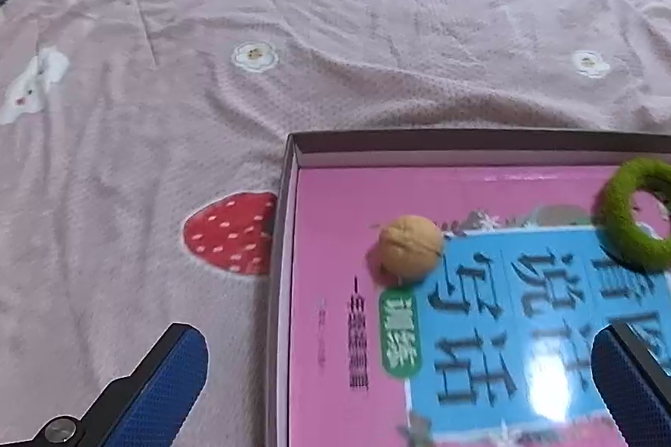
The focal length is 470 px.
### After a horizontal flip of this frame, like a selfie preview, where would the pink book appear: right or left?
Left

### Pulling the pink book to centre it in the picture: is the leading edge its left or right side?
Left

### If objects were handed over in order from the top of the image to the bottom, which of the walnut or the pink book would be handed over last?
The pink book

